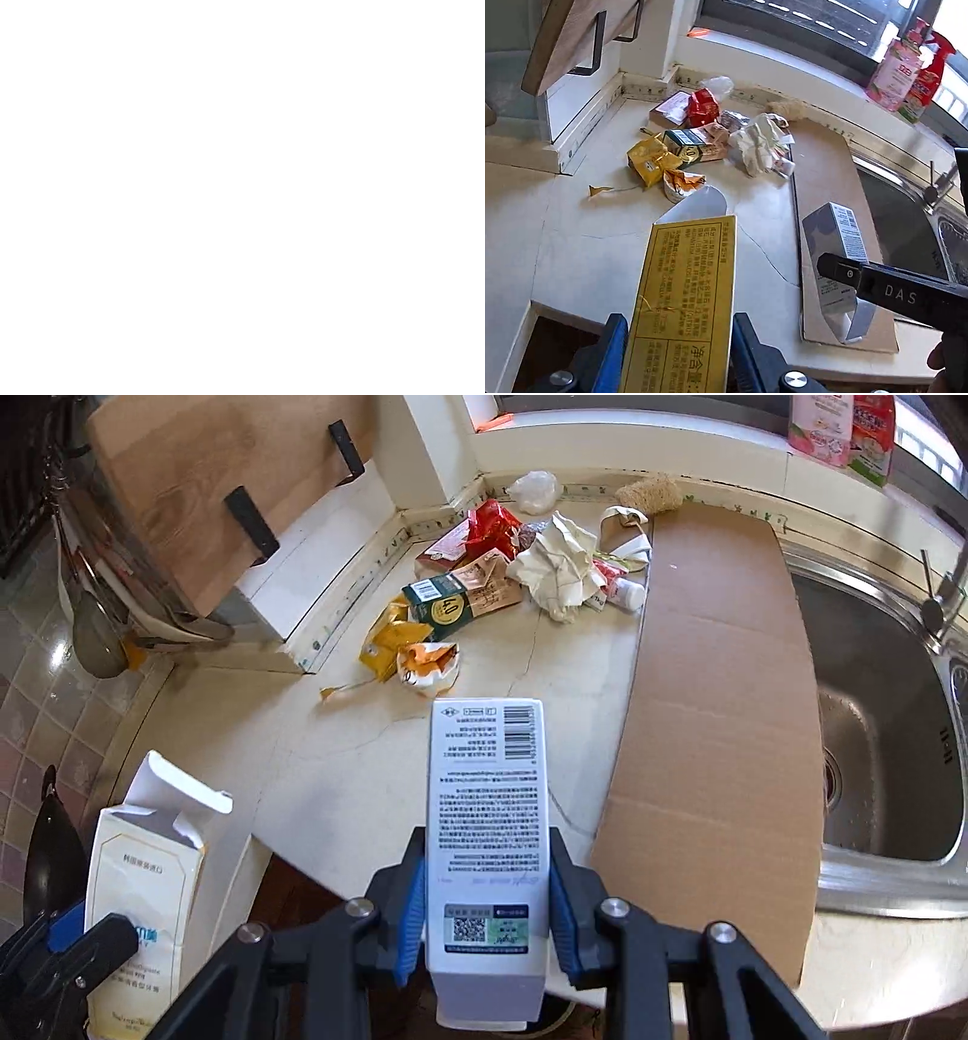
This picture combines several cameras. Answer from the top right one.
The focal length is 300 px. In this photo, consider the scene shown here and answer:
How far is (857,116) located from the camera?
683mm

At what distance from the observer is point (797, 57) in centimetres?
69.5

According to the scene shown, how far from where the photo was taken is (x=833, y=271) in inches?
8.44

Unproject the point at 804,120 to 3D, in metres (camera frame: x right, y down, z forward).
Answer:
(0.184, -0.180, 0.674)

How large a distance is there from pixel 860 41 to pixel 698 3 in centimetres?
44.1

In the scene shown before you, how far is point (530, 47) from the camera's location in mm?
250

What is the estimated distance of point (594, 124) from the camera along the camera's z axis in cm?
45.2

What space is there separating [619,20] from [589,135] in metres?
0.19

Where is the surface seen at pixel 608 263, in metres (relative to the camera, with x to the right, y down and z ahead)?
(-0.126, 0.071, 0.302)

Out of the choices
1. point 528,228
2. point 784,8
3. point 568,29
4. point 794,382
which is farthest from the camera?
point 784,8

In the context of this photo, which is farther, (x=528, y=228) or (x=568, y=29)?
(x=528, y=228)

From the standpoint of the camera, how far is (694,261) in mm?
127

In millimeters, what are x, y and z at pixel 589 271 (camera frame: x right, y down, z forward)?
(-145, 77, 288)

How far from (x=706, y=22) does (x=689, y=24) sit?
0.10 meters

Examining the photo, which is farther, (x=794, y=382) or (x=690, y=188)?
(x=690, y=188)

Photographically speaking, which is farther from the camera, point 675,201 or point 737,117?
point 737,117

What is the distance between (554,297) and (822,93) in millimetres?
663

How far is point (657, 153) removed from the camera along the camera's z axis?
382 mm

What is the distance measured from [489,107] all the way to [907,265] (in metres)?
0.78

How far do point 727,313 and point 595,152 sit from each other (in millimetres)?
383

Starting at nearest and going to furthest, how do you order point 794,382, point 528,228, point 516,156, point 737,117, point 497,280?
point 794,382
point 497,280
point 528,228
point 516,156
point 737,117

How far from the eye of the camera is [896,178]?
69.3cm

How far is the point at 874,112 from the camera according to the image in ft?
2.19
